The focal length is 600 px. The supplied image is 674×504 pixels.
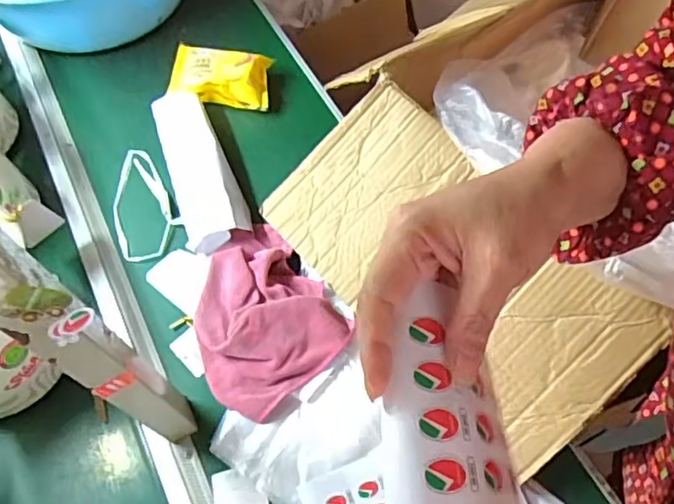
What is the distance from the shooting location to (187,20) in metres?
1.071

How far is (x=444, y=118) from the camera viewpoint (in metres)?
0.680

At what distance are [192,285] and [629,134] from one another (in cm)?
52.9

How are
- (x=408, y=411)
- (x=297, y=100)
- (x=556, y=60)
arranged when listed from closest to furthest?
1. (x=408, y=411)
2. (x=297, y=100)
3. (x=556, y=60)

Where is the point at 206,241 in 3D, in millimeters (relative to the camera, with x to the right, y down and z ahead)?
(-158, -12, 737)

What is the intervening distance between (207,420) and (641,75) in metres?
0.521

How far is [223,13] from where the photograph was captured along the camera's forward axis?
1.099 metres

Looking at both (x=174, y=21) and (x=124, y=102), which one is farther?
(x=174, y=21)

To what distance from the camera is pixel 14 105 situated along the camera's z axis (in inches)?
36.72

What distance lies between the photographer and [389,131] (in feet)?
2.347

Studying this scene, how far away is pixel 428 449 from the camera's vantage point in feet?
0.869

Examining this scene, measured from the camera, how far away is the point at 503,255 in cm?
27.9

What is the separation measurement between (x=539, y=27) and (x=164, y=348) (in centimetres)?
82.0

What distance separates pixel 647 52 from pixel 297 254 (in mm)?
458

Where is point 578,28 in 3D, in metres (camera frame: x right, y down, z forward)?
(0.427, -0.395, 1.045)

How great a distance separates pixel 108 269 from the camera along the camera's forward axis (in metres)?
0.758

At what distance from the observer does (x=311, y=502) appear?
57.6 centimetres

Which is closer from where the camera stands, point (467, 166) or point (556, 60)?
point (467, 166)

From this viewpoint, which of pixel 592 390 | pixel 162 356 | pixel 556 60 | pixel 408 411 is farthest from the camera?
pixel 556 60

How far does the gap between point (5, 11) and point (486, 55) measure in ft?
2.440

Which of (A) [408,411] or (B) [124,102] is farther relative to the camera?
(B) [124,102]

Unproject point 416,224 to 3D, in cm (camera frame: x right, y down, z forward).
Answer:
(3.9, -1.3, 28.9)

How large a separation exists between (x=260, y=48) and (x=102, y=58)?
28.1cm
